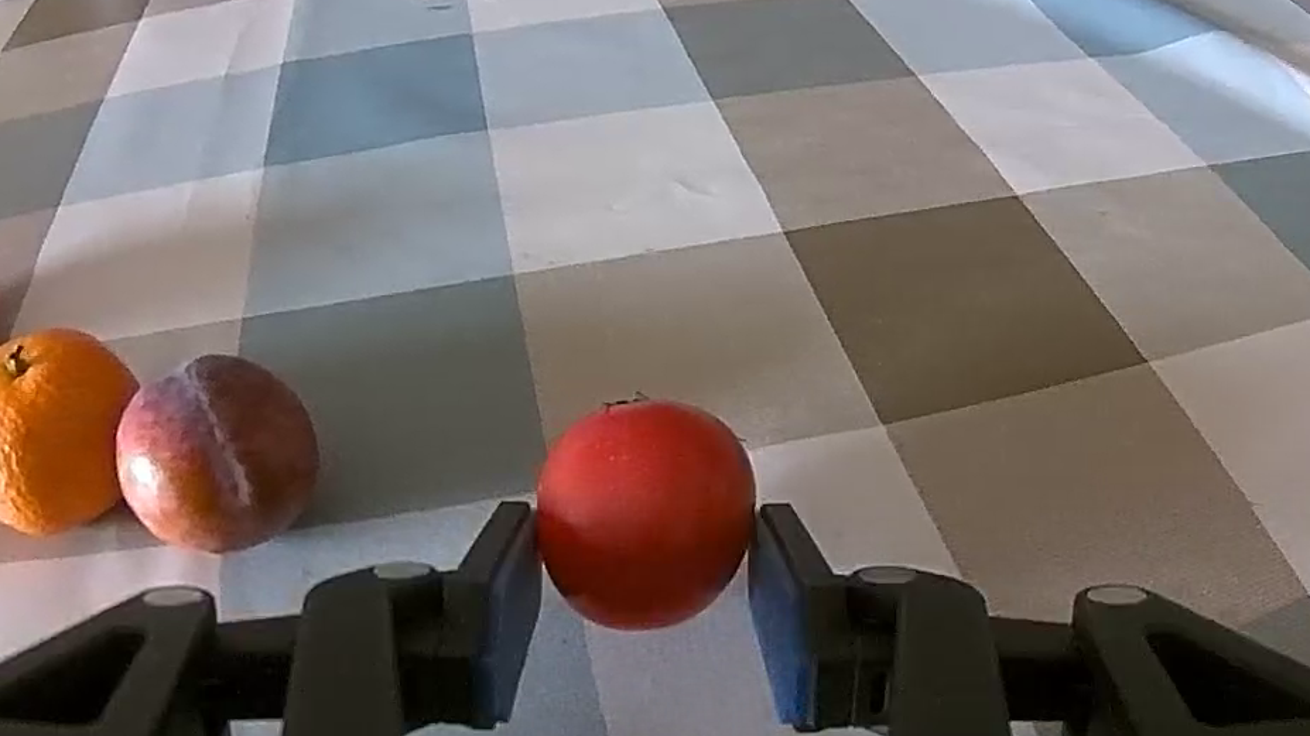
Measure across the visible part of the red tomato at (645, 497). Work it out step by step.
Physical size ≈ 3.0 cm
Edge pixels: (645, 401), (645, 627)
Apparent size = 627 − 401 = 226 px
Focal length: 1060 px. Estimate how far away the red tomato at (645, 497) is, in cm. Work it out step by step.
Distance from the camera = focal length × physical size ÷ apparent size = 1060 × 3.0 ÷ 226 = 14.1 cm
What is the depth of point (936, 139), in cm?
28.0
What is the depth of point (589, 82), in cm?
30.7
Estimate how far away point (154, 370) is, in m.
0.22
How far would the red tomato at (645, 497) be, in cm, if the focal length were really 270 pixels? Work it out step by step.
Distance from the camera = focal length × physical size ÷ apparent size = 270 × 3.0 ÷ 226 = 3.6 cm
